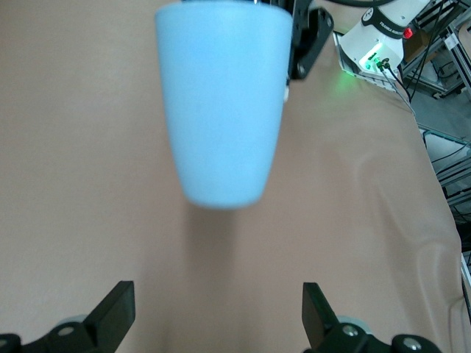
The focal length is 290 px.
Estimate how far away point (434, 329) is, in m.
0.534
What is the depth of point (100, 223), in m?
0.401
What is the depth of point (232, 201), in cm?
21.3
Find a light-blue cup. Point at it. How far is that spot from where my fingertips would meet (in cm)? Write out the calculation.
Where the fingertips would meet: at (219, 287), depth ≈ 16.4 cm
Light-blue cup: at (223, 49), depth ≈ 17.2 cm
Ahead = object depth − fingertip depth = 17.2 − 16.4 = 0.8 cm
Right of the fingertips ≈ 0.2 cm
Down from the fingertips ≈ -14.1 cm
Straight-line distance = √(ahead² + right² + down²) = √(0.8² + 0.2² + (-14.1)²) = 14.1 cm
